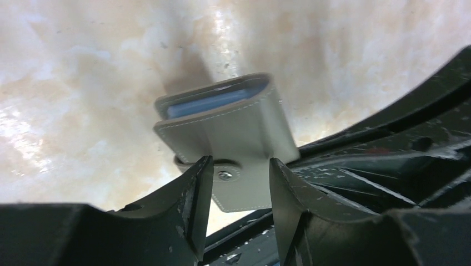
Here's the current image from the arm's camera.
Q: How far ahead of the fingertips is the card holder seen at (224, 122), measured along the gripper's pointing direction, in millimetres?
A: 7
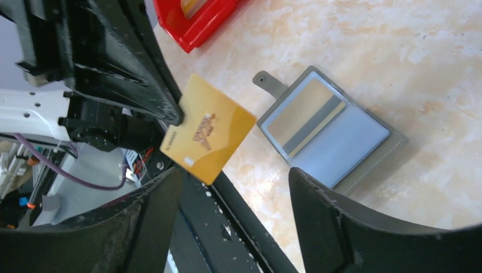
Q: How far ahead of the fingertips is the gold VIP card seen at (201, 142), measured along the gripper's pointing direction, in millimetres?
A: 39
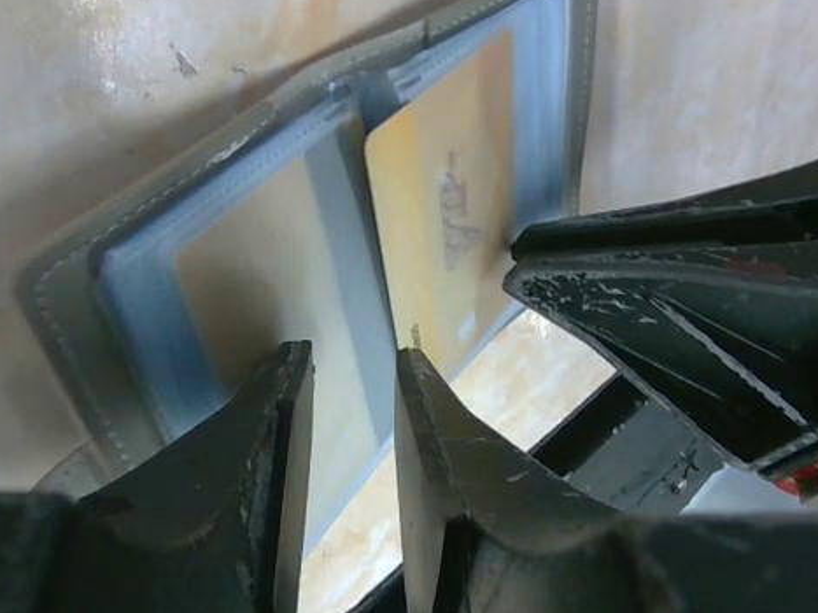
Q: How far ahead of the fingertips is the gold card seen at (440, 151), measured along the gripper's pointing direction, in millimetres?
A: 46
